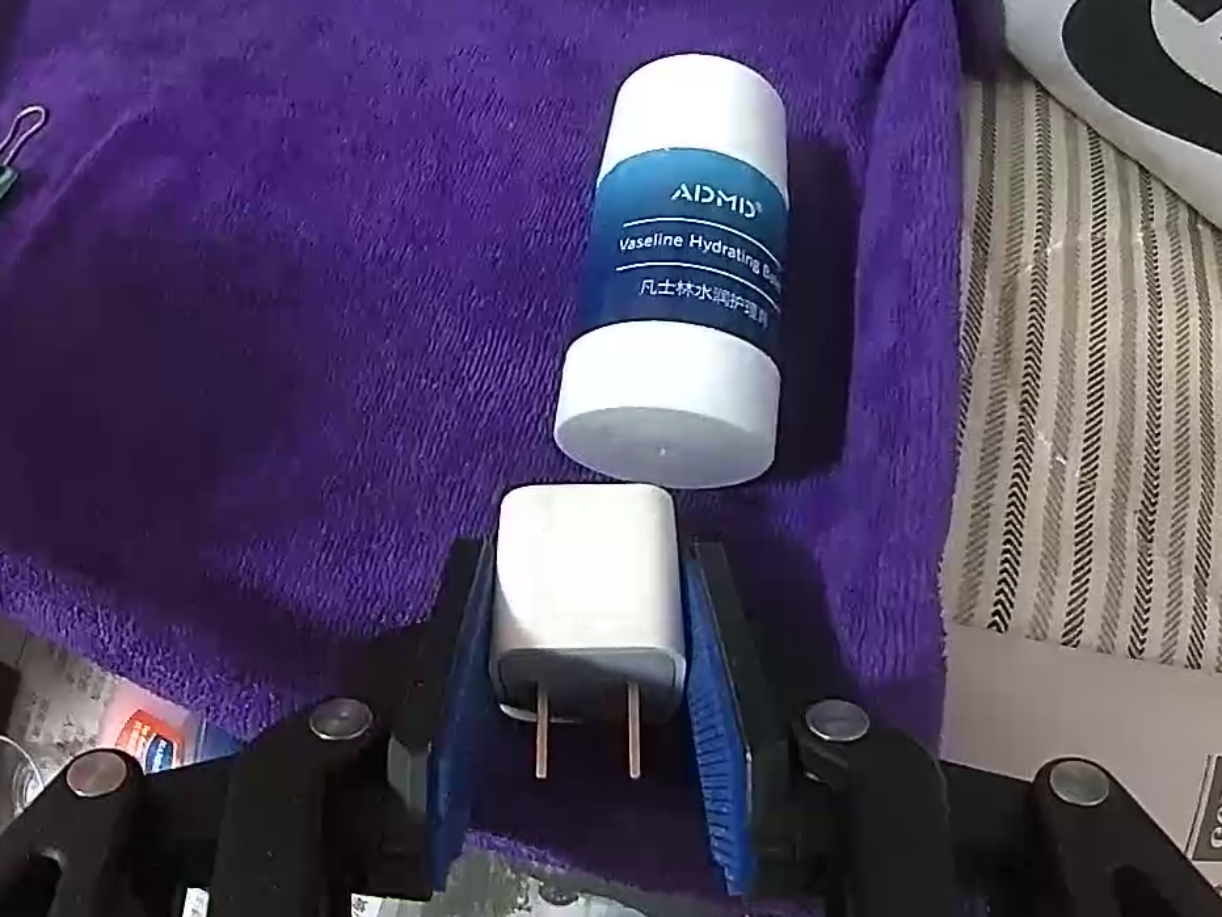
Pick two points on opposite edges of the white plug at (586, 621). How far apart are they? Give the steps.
True span ≈ 3.5 cm
Edges: (585, 485), (588, 721)
Span in the image = sqrt((588 - 585)^2 + (721 - 485)^2) = 236 px
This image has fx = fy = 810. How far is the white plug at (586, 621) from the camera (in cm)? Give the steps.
Depth = focal length * true span / span in the image = 810 * 3.5 / 236 = 12.0 cm
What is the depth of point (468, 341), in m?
0.161
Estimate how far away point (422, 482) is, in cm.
14.8
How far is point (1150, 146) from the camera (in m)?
0.159
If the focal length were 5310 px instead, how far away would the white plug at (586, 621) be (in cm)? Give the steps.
Depth = focal length * true span / span in the image = 5310 * 3.5 / 236 = 78.8 cm
